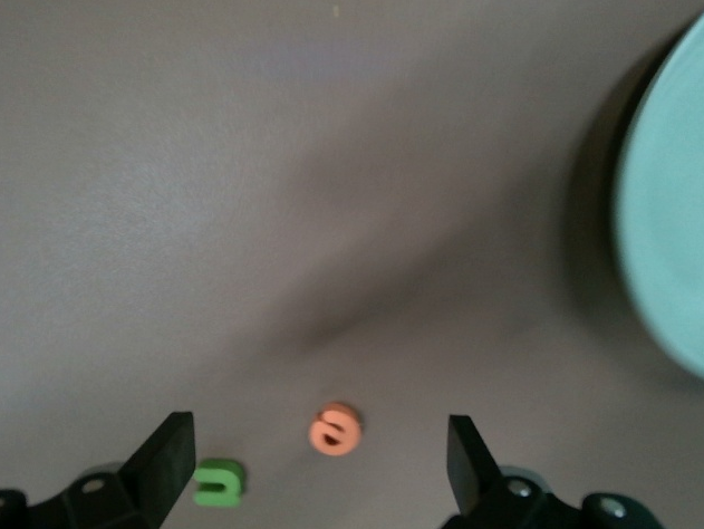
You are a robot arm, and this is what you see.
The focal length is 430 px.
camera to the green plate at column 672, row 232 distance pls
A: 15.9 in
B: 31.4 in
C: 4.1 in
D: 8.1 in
D
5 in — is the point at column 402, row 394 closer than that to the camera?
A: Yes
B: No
B
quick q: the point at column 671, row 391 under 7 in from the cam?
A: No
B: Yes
A
